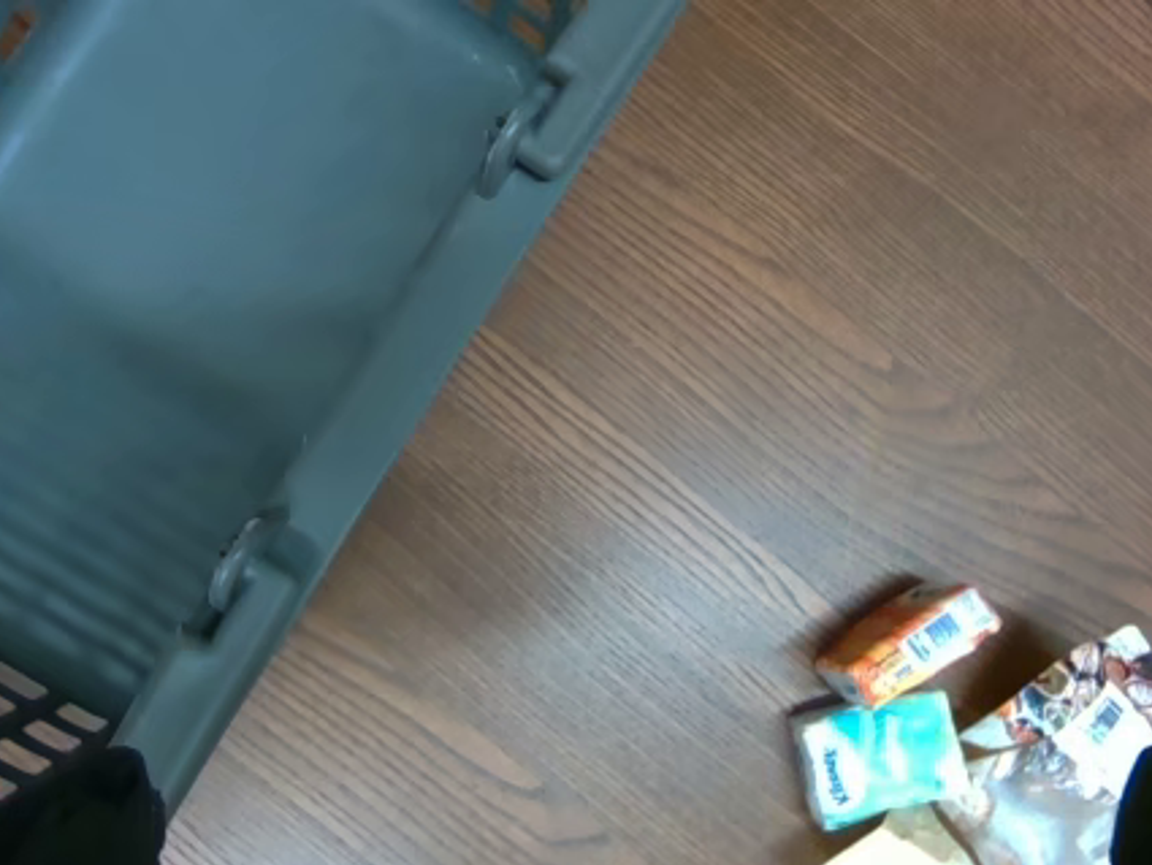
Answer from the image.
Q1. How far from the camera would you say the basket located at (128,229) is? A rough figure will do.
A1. Approximately 41 cm

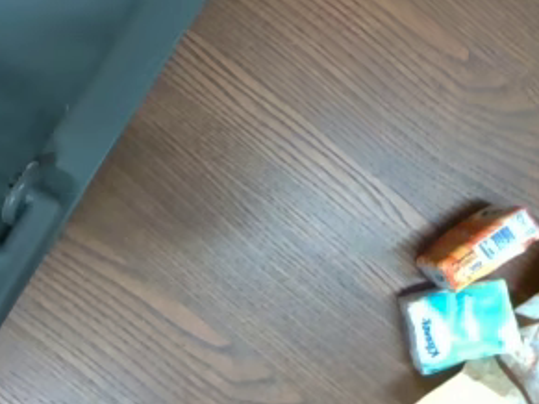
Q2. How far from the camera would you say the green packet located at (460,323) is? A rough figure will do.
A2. Approximately 42 cm

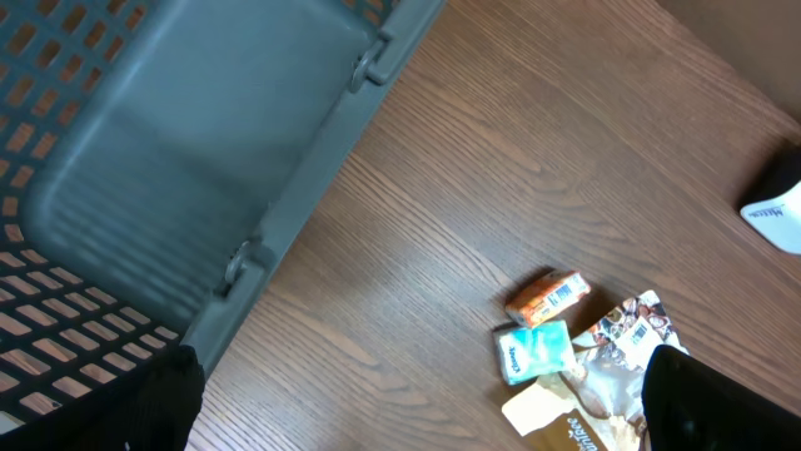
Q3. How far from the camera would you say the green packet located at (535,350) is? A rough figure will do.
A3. Approximately 43 cm

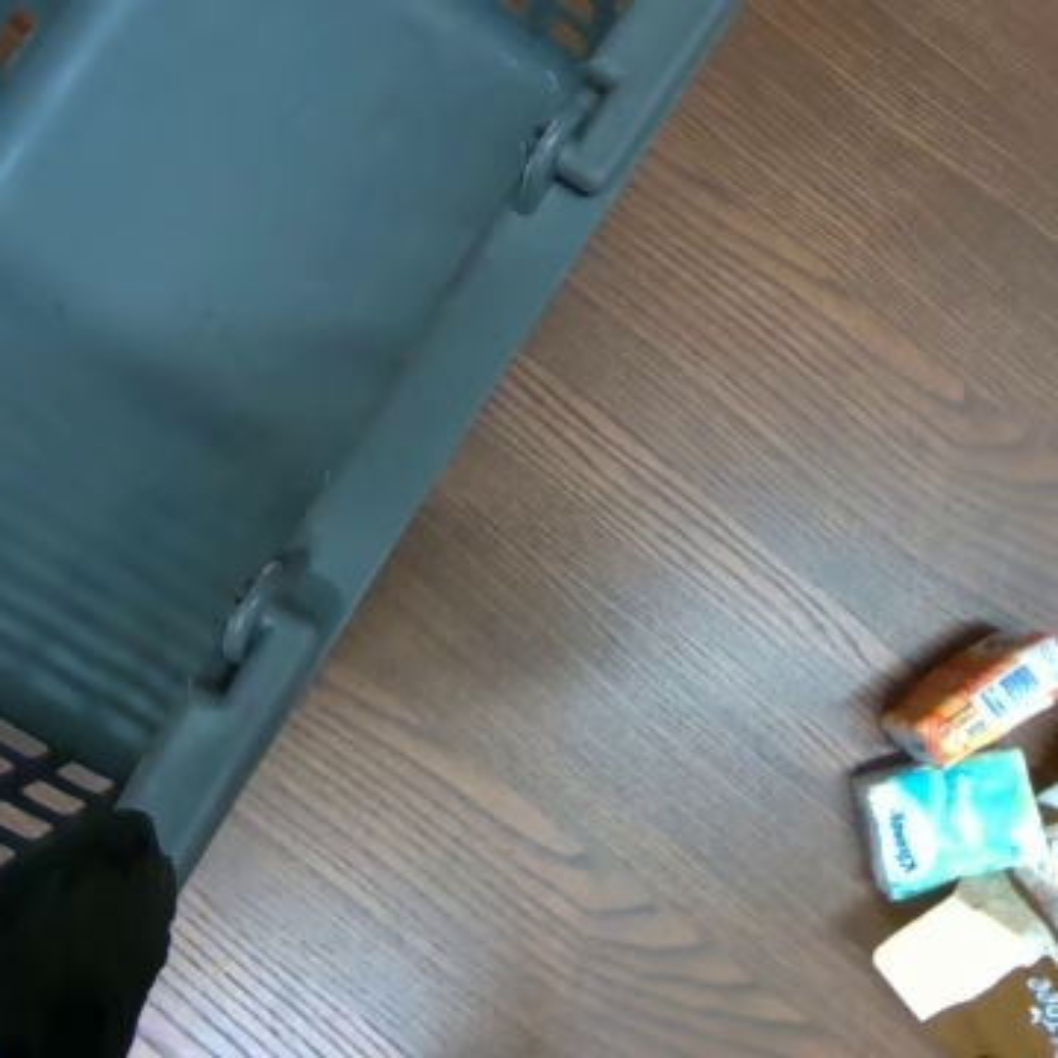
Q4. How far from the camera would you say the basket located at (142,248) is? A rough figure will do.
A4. Approximately 41 cm

